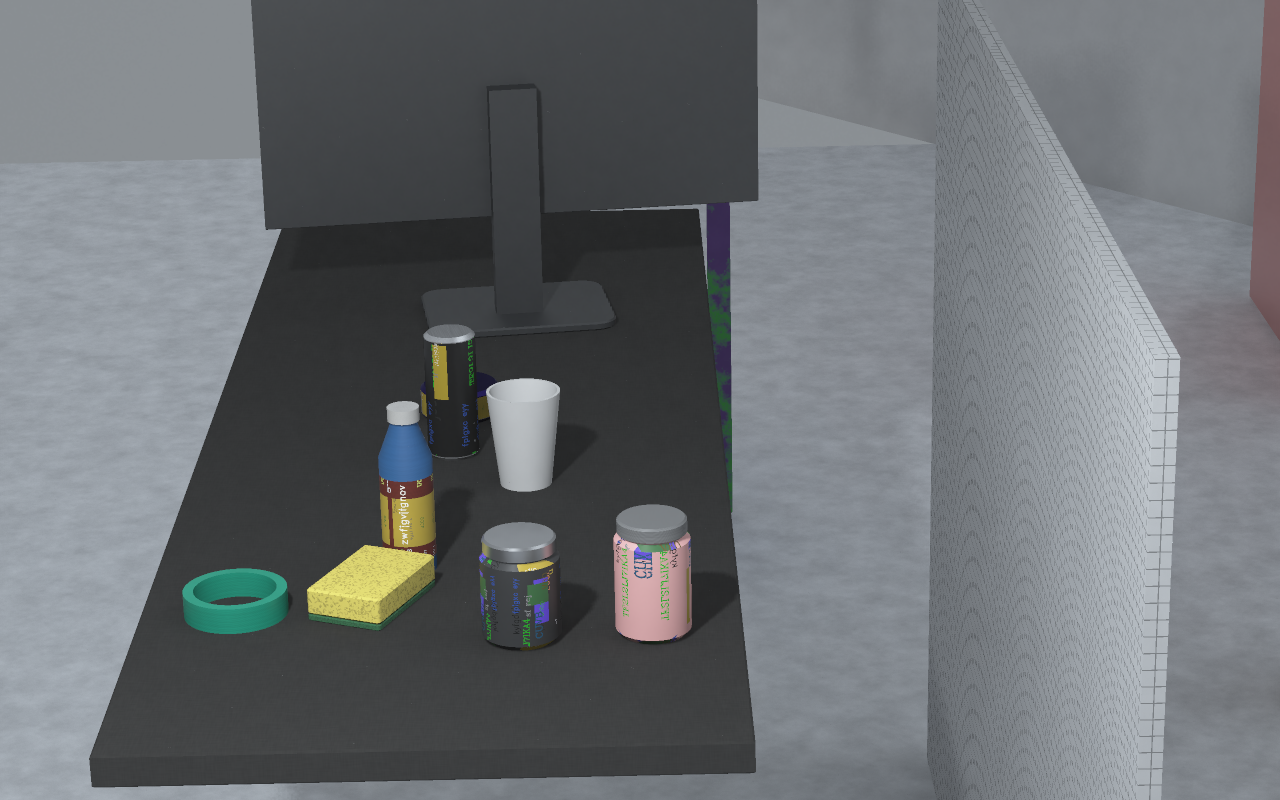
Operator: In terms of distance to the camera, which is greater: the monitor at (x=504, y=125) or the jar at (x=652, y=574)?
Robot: It would be the monitor.
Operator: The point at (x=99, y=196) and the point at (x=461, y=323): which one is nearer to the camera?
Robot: The point at (x=461, y=323), it seems.
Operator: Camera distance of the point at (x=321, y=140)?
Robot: 346 centimetres, roughly.
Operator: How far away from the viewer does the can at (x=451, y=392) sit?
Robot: I'd estimate 307 centimetres.
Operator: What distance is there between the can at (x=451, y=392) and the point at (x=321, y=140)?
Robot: They're about 51 centimetres apart.
